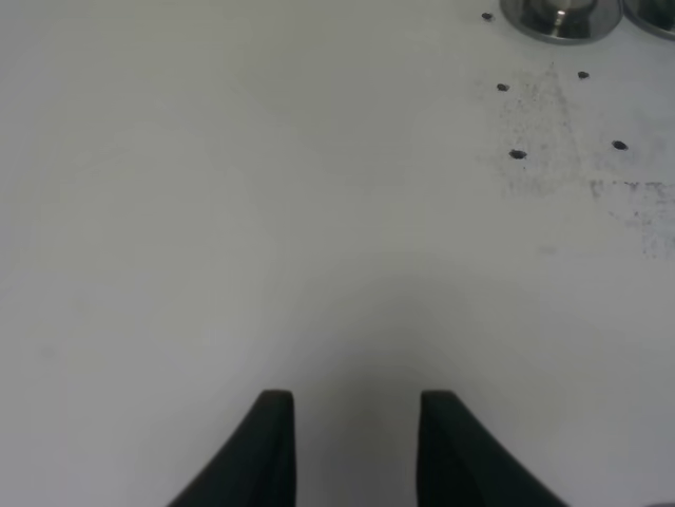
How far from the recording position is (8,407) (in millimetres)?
306

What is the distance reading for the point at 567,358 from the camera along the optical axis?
1.087ft

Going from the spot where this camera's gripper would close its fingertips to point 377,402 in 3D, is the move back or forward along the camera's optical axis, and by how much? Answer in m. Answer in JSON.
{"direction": "forward", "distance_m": 0.192}

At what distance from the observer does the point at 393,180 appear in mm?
392

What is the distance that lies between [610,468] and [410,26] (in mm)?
326

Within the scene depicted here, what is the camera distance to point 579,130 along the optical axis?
0.419m

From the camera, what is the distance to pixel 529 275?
358 millimetres

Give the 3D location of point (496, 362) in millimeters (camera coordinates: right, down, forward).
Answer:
(78, 54, 329)

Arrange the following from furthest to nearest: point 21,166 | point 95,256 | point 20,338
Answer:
point 21,166 > point 95,256 > point 20,338

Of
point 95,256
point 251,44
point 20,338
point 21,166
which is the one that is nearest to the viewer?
point 20,338

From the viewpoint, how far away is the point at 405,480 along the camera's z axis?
0.296m

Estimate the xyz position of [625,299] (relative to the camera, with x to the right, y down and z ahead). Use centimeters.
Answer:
(15.4, 2.3, 35.1)

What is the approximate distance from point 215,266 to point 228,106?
12.6 centimetres

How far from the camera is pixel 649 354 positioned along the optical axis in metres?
0.334

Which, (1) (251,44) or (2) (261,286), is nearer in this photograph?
(2) (261,286)

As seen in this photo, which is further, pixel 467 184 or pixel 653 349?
pixel 467 184

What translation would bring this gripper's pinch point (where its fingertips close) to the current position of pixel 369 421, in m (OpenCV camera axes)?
(0.009, 0.049, 0.186)

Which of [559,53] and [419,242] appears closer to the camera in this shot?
[419,242]

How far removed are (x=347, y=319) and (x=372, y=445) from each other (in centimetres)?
6.7

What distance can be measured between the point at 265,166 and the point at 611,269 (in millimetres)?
211

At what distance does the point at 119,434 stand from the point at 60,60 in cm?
27.5

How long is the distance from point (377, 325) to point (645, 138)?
22.4 centimetres

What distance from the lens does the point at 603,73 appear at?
17.69 inches

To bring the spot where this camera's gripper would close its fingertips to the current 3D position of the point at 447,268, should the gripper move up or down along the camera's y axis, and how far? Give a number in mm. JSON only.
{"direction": "up", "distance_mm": 24}

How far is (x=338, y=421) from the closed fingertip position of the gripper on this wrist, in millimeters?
192

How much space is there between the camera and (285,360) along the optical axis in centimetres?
32.5

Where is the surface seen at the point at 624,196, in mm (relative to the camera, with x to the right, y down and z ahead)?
(170, -37, 390)
